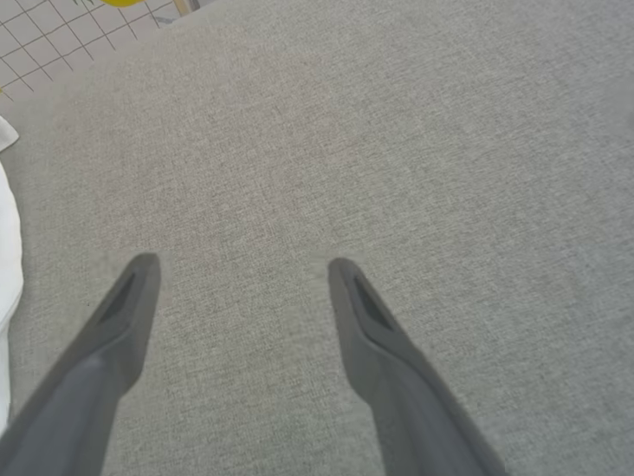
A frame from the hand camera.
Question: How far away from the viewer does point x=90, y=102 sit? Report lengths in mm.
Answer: 281 millimeters

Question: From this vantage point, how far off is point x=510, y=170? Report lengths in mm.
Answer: 205 millimeters

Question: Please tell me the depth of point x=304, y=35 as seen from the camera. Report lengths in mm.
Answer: 270 millimeters

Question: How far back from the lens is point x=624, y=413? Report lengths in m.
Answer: 0.160 meters

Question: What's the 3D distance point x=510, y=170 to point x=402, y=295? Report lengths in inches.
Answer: 3.0 inches

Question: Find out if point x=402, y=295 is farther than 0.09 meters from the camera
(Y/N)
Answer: Y

